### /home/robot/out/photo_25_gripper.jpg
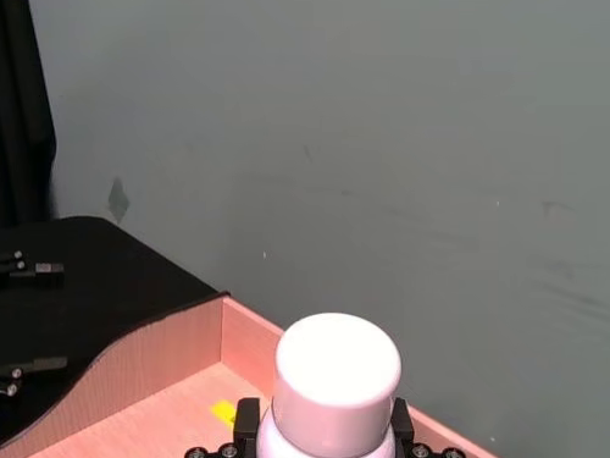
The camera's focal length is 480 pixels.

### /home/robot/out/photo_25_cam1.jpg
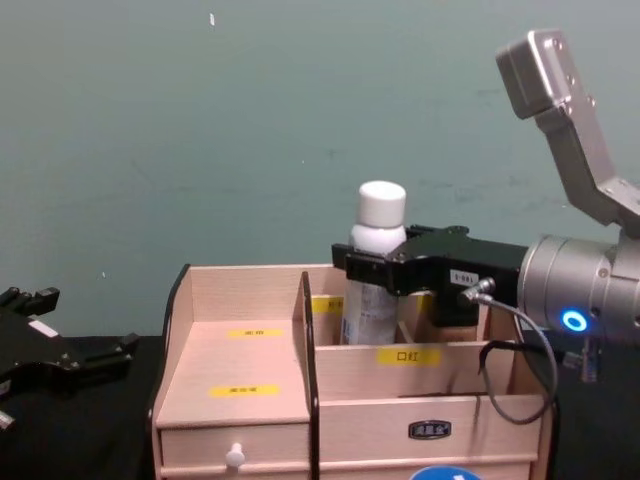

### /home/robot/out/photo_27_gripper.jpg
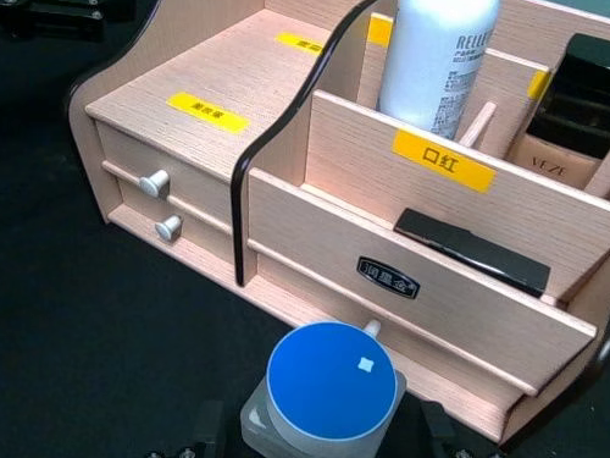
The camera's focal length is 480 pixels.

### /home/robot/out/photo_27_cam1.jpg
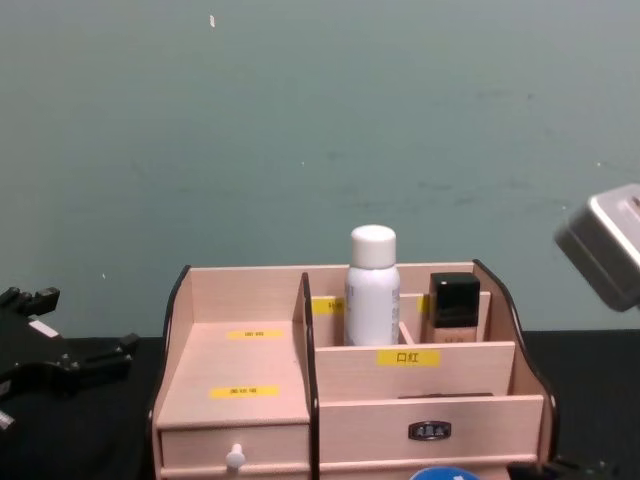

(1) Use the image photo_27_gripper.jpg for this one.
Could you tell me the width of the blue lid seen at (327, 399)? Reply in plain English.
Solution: Looks like 2.1 inches.
